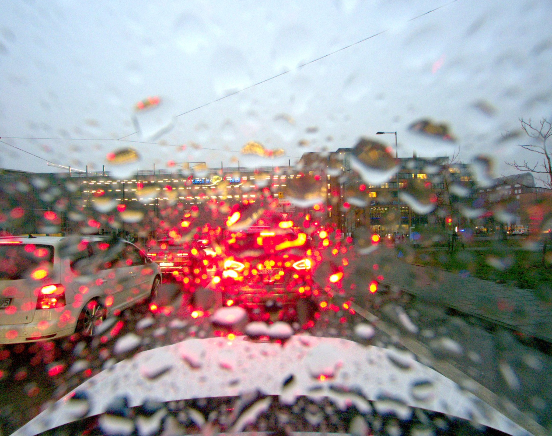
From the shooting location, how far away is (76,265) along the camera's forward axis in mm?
3529

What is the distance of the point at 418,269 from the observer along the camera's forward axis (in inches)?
387

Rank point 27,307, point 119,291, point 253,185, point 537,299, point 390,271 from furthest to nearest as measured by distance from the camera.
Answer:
point 253,185 → point 390,271 → point 537,299 → point 119,291 → point 27,307

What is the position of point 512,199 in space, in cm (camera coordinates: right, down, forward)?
(2764, -205, 3274)

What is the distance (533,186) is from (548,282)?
4.08m

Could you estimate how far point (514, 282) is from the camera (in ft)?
23.1

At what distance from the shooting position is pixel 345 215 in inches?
1798

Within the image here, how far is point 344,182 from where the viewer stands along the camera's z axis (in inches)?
1817

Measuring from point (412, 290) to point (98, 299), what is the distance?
7.11 m

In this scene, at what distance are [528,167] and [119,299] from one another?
13.0 m

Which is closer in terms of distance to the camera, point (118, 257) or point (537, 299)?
point (118, 257)

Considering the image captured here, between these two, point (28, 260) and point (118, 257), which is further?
point (118, 257)

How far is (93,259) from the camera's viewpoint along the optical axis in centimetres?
388

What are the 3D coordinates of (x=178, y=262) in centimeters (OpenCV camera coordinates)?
(-375, 166, 966)

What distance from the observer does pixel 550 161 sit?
9.24 metres

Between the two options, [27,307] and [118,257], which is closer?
[27,307]

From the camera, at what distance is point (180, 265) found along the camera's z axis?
970 centimetres

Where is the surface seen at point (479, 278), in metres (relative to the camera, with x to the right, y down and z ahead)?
(5.79, 1.72, 7.76)

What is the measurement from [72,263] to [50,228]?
63cm

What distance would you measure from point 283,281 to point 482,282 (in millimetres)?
5979

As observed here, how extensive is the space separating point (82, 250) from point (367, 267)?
10245 mm

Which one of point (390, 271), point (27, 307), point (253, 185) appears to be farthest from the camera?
point (253, 185)

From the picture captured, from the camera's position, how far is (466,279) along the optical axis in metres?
7.78
